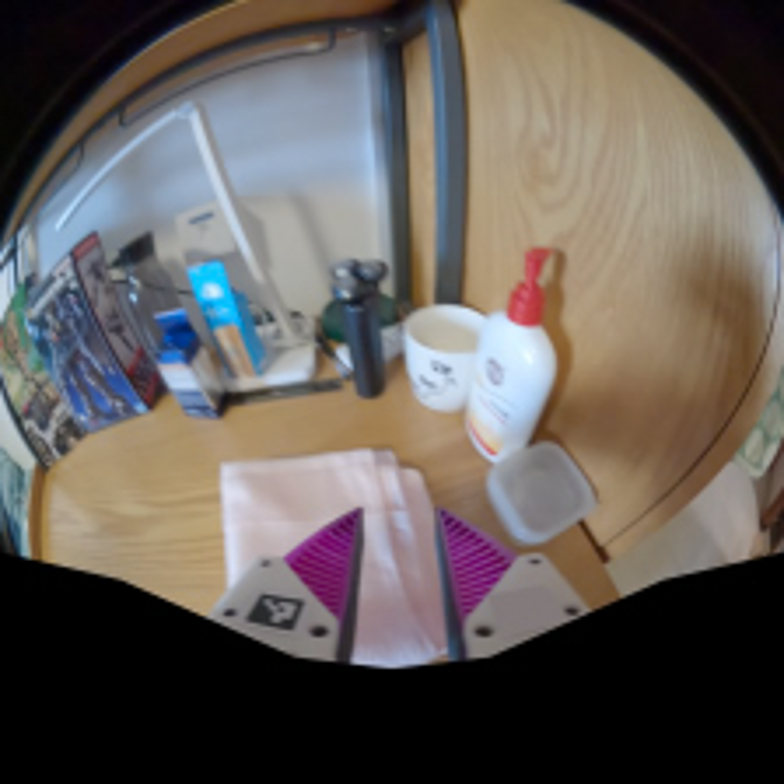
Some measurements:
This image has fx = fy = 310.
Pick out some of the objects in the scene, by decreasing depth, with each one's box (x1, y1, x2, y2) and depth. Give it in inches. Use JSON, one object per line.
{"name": "white desk lamp", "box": [56, 102, 315, 392], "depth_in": 15.6}
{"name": "white mug", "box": [402, 304, 483, 413], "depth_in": 13.2}
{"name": "blue box", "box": [189, 259, 270, 378], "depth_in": 12.4}
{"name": "blue box", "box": [154, 308, 224, 420], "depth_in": 11.7}
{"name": "light pink cloth", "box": [220, 452, 444, 668], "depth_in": 9.0}
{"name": "clear plastic container", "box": [486, 441, 595, 546], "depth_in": 9.0}
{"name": "white pump bottle", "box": [466, 248, 556, 462], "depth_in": 8.2}

